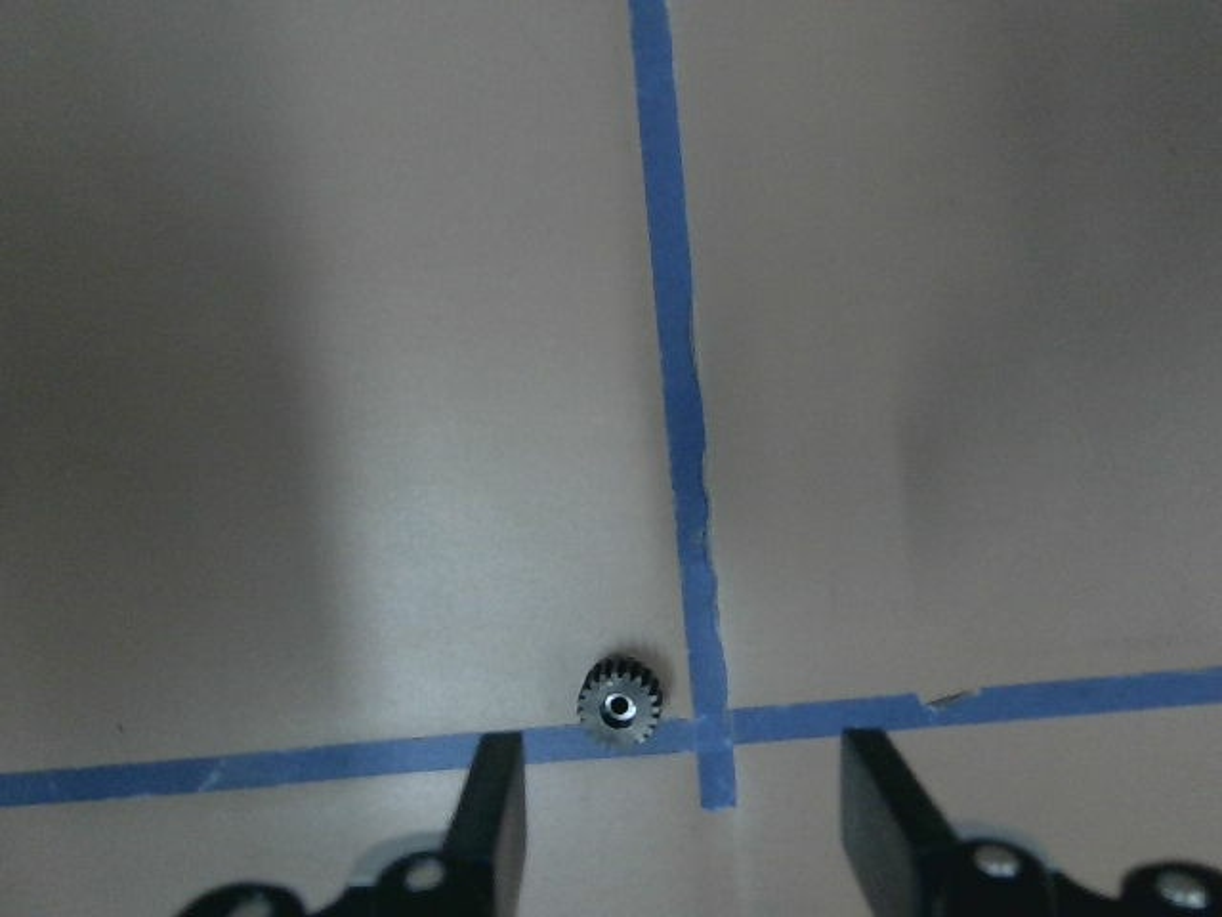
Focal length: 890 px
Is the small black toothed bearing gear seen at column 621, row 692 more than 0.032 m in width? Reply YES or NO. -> NO
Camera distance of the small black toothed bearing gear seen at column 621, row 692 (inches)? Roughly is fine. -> about 9 in
